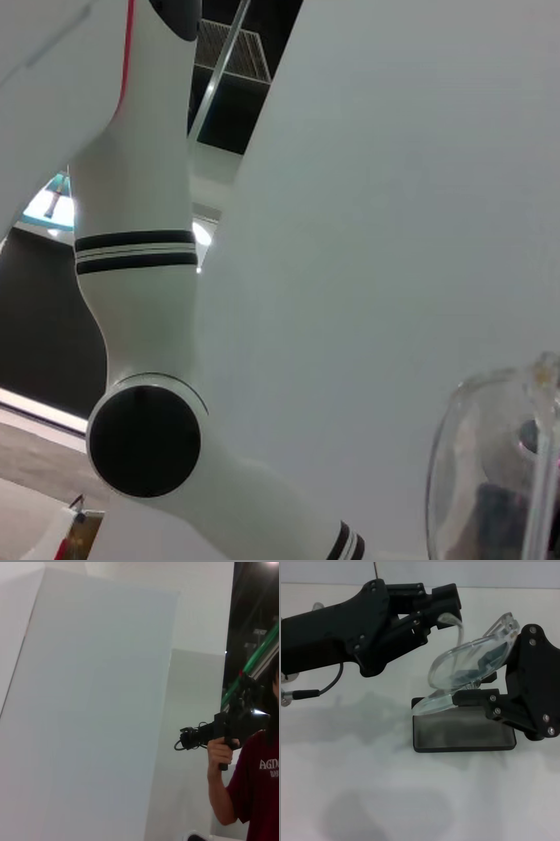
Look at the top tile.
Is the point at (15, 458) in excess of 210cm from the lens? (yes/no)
Yes.
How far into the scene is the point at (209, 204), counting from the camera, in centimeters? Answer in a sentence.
In this image, the depth of the point at (209, 204) is roughly 469.9cm.
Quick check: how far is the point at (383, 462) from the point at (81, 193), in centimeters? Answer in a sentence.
Measured in 3D, the distance from the point at (383, 462) to the point at (81, 193) is 43.6cm.
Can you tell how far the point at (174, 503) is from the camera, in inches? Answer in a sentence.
From the viewpoint of this photo, the point at (174, 503) is 17.7in away.
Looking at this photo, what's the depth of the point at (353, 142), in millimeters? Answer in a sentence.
The z-distance from the camera to the point at (353, 142) is 836mm.
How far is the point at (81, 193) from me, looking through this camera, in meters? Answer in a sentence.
Measured from the camera, the point at (81, 193) is 0.447m away.
